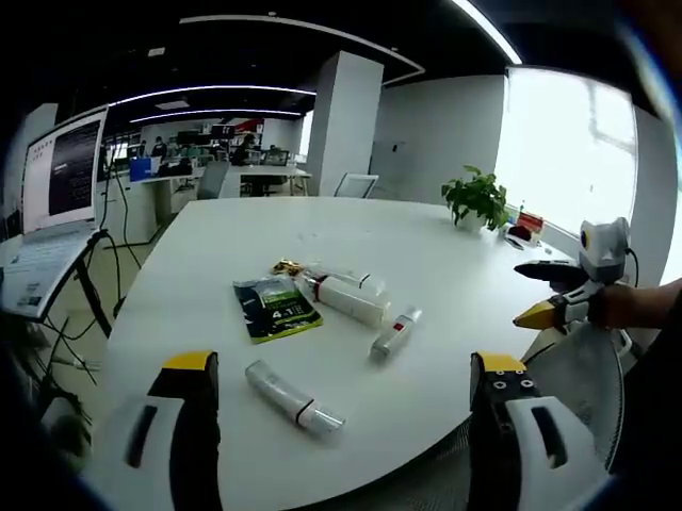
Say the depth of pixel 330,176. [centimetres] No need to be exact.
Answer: Somewhere near 297 cm.
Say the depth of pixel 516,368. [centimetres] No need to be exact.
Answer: Somewhere near 7 cm.
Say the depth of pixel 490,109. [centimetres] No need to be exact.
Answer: Somewhere near 190 cm.
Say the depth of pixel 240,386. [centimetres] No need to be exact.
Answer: Somewhere near 21 cm.
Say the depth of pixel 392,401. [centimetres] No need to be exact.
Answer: Somewhere near 23 cm.
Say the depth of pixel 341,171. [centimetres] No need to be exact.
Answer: Somewhere near 302 cm.
